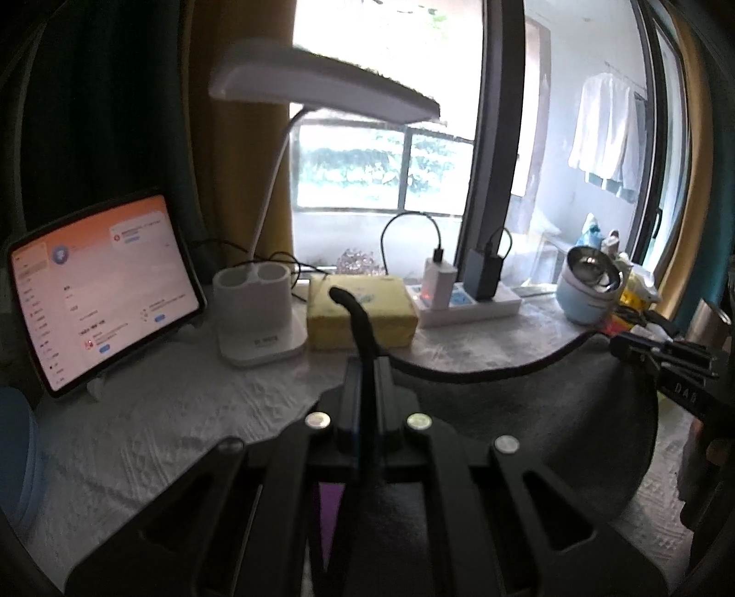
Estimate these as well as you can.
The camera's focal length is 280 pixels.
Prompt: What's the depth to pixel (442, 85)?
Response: Approximately 41.6 cm.

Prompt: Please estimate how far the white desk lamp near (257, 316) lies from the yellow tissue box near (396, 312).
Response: Approximately 15.4 cm.

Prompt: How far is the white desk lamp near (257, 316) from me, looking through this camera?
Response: Approximately 29.9 cm.

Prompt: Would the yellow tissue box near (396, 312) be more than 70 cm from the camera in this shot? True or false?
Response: False.

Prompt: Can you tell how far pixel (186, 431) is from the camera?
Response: Approximately 18.7 cm.

